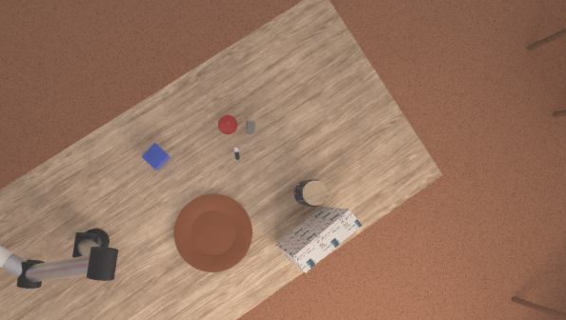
Give the 3D distance separating the box located at x=318, y=236 and the jar located at x=311, y=192.
Approx. 0.19 m
What is the depth value of the box located at x=318, y=236?
Approx. 1.18 m
In three-dimensional space, how far apart are the plate located at x=212, y=232 and the point at x=275, y=307?
Approx. 0.88 m
How far away does the jar located at x=311, y=192 sit from the point where this was shot?
Approx. 1.34 m
Report the depth value at the plate located at x=212, y=232.
Approx. 1.40 m
